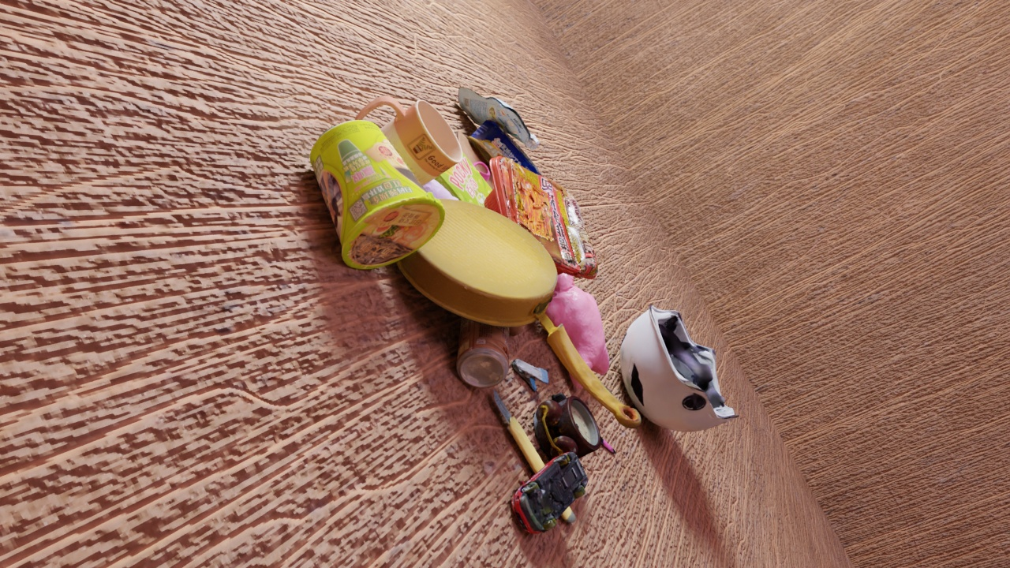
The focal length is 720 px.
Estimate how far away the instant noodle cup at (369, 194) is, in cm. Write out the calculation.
Edges: (350, 120), (397, 261)
Real span ~ 15.0 cm
Span in the image = sqrt((397 - 350)**2 + (261 - 120)**2) = 149 px
Depth = focal length * real span / span in the image = 720 * 15.0 / 149 = 72.5 cm
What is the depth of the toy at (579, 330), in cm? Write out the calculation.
Edges: (561, 273), (604, 374)
Real span ~ 17.3 cm
Span in the image = sqrt((604 - 561)**2 + (374 - 273)**2) = 110 px
Depth = focal length * real span / span in the image = 720 * 17.3 / 110 = 113.2 cm
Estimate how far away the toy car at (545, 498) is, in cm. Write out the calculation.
Edges: (519, 520), (582, 466)
Real span ~ 9.2 cm
Span in the image = sqrt((582 - 519)**2 + (520 - 466)**2) = 83 px
Depth = focal length * real span / span in the image = 720 * 9.2 / 83 = 79.8 cm
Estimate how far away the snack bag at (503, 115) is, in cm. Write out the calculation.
Edges: (459, 103), (538, 140)
Real span ~ 15.3 cm
Span in the image = sqrt((538 - 459)**2 + (140 - 103)**2) = 87 px
Depth = focal length * real span / span in the image = 720 * 15.3 / 87 = 126.6 cm
